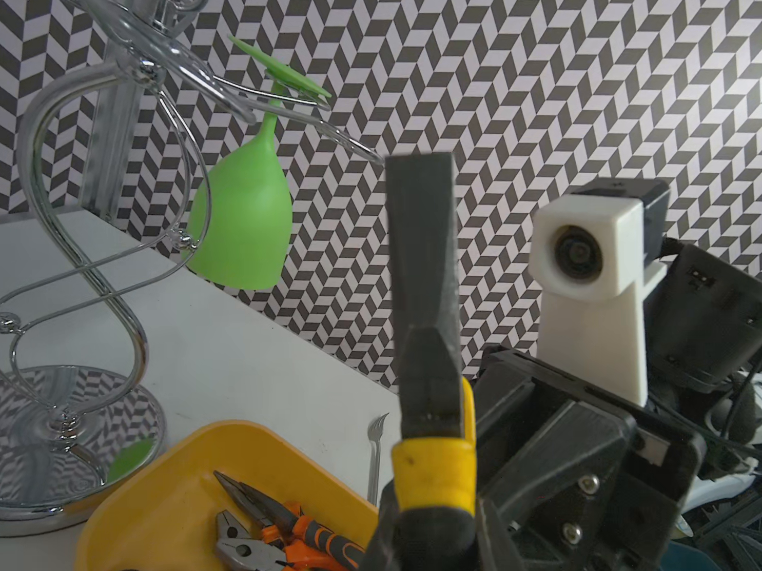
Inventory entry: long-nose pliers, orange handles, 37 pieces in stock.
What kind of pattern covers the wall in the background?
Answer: a black and white zigzag pattern
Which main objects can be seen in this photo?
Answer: wine glass, metal rack, fork, tray, pliers, robot gripper
How big is the gap between the gripper tips and the small fork at 375,450? In cm, please. Tell me briefly.
Answer: Around 43.2 centimetres to the small fork at 375,450.
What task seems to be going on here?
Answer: a robot handling objects on a table
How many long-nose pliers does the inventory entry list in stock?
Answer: 37 pieces
